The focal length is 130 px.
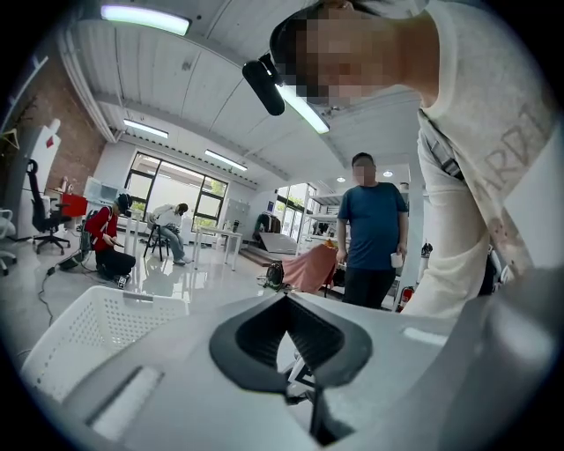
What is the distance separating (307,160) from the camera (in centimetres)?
317.6

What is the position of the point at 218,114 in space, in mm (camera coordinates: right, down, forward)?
(-1256, -2168, 1945)

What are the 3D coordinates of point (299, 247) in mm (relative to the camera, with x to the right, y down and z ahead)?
(336, 441, 2796)

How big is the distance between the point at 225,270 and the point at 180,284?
1.019 metres

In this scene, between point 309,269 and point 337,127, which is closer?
point 309,269

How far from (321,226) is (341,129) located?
6.716ft

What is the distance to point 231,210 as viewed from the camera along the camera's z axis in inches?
179.62

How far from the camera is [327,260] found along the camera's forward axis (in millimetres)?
1443

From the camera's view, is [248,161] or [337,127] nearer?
[337,127]

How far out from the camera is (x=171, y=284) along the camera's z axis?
1.318 metres

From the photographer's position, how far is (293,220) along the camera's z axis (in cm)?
672.2

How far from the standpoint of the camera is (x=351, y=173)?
2852mm

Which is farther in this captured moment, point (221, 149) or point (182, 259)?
point (221, 149)

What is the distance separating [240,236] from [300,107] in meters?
2.408

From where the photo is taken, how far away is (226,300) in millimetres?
1395

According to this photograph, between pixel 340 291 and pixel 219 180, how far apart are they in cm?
519.2

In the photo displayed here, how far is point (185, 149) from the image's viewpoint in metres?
3.242
